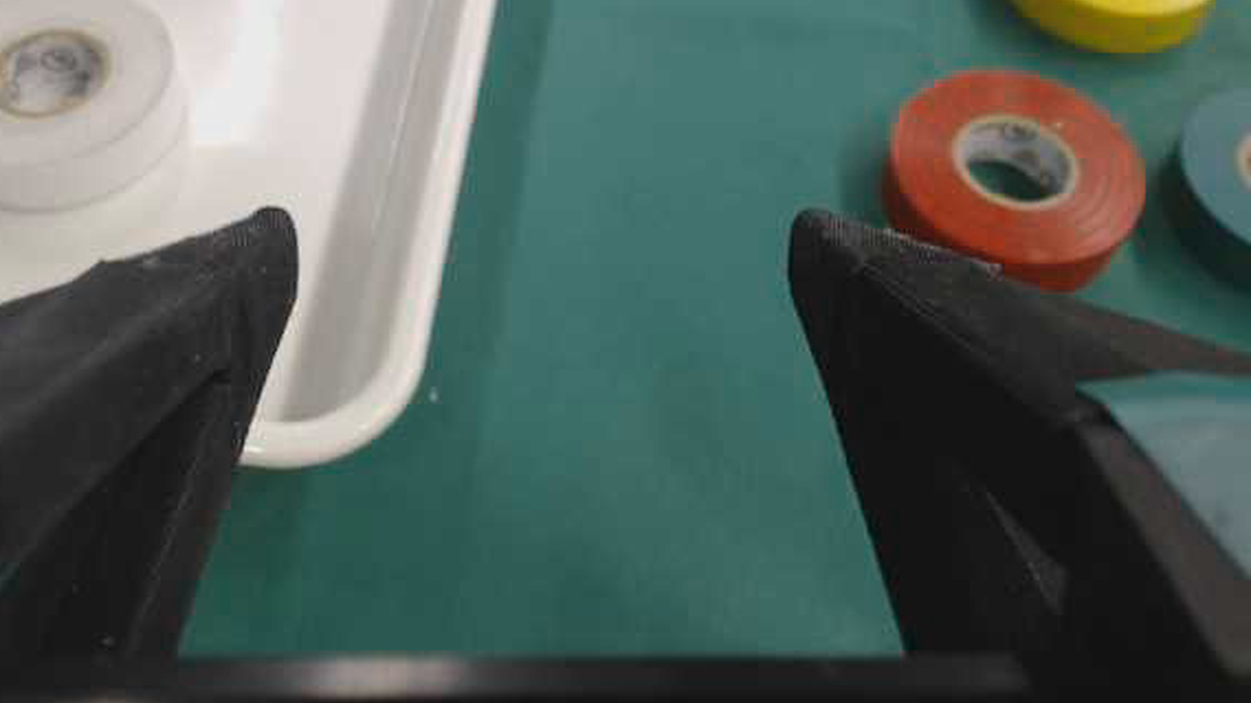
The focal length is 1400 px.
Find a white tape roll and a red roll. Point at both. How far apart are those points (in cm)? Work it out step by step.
White tape roll: at (51, 99), depth ≈ 42.7 cm
Red roll: at (1054, 236), depth ≈ 39.9 cm
Gap in the image plane ≈ 29.9 cm
Depth gap = 42.7 - 39.9 = 2.8 cm
Straight-line distance = √(gap in the image plane² + depth gap²) = √(29.9² + 2.8²) = 30.0 cm
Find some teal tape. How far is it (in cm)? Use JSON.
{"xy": [1214, 150], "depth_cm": 42.4}
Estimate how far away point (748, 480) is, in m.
0.372
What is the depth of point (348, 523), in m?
0.361
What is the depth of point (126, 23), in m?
0.439
